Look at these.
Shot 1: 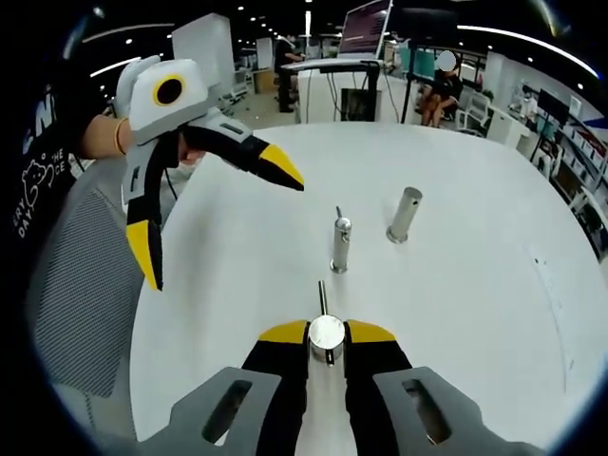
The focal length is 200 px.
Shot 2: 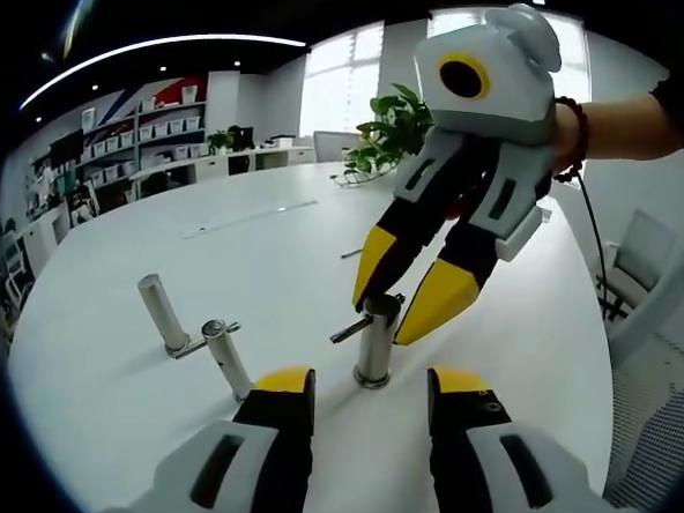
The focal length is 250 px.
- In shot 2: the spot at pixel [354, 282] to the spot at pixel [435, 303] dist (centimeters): 16.0
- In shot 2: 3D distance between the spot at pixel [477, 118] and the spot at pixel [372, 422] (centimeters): 18.7
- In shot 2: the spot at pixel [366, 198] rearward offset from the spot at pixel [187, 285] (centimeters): 34.6
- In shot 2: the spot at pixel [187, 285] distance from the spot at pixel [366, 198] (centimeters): 45.6
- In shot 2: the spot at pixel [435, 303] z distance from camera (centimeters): 10.5
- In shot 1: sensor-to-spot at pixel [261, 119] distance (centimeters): 274.8
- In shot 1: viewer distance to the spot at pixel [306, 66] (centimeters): 38.1
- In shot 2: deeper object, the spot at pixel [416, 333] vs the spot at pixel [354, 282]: spot at pixel [354, 282]
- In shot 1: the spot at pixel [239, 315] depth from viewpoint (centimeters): 17.0
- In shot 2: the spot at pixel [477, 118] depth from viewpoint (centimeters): 10.2
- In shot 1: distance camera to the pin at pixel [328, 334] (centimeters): 10.5
